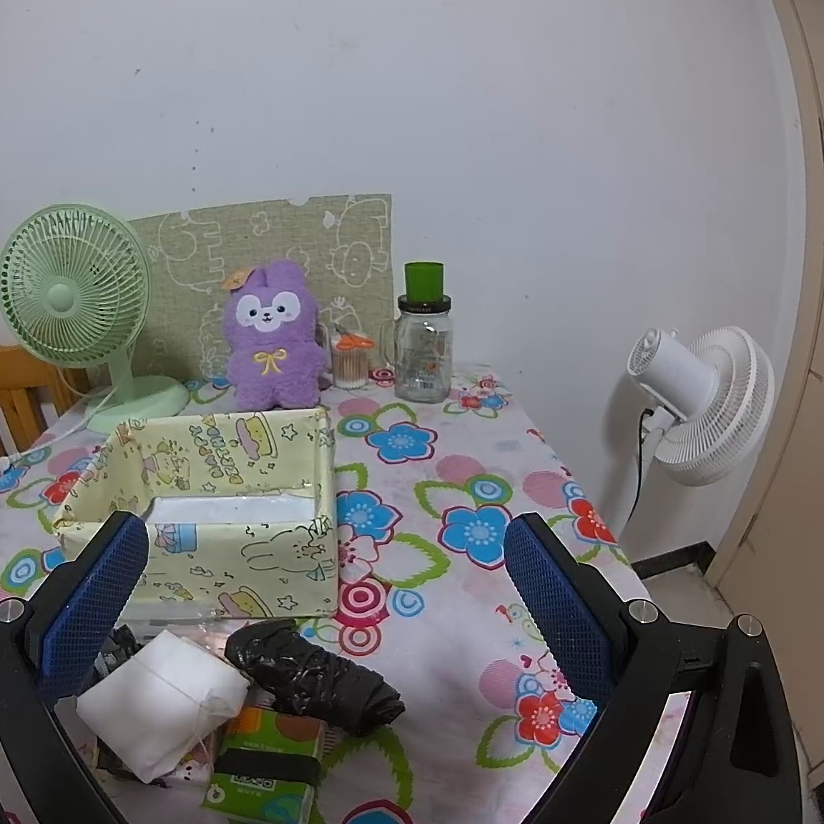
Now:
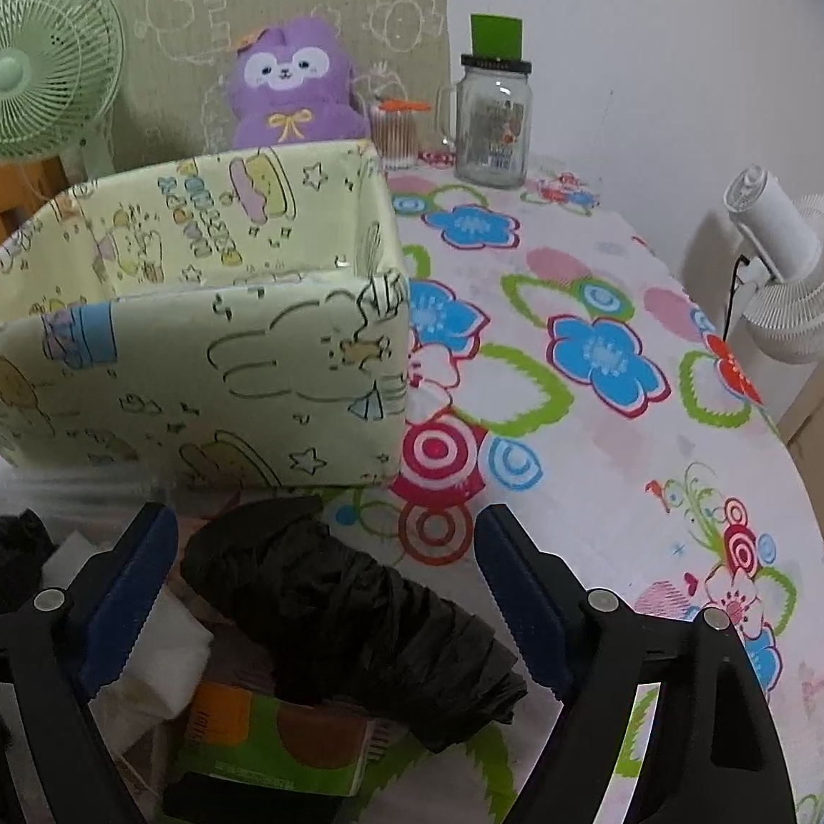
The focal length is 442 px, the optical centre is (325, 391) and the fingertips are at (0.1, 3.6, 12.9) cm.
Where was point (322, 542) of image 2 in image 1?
[296, 639]
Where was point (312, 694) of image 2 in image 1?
[292, 711]
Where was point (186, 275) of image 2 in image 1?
[204, 487]
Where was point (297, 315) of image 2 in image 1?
[282, 536]
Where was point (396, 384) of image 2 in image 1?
[329, 564]
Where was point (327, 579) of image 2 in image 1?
[297, 655]
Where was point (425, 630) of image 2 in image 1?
[346, 677]
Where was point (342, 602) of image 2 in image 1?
[304, 666]
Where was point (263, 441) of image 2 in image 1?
[264, 592]
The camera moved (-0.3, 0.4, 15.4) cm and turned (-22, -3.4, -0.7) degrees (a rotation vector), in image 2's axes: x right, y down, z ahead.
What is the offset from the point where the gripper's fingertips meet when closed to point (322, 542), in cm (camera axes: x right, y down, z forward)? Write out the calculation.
Same point in image 1: (296, 639)
Lens distortion: too large to triangulate
Depth ≈ 13.5 cm
Right of the camera ≈ -0.1 cm
Down from the camera ≈ 4.8 cm
From the fingertips = (right, down, depth) - fingertips = (-0.1, 4.8, 13.5) - (0.1, 3.6, 12.9) = (-0.2, 1.2, 0.6) cm
Would the fingertips close on that exact spot? maybe
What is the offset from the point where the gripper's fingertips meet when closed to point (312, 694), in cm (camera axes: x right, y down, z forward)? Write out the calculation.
Same point in image 1: (292, 711)
Lens distortion: too large to triangulate
Depth ≈ 11.1 cm
Right of the camera ≈ -0.4 cm
Down from the camera ≈ 9.2 cm
From the fingertips = (right, down, depth) - fingertips = (-0.4, 9.2, 11.1) - (0.1, 3.6, 12.9) = (-0.5, 5.6, -1.8) cm
Would the fingertips close on that exact spot? no
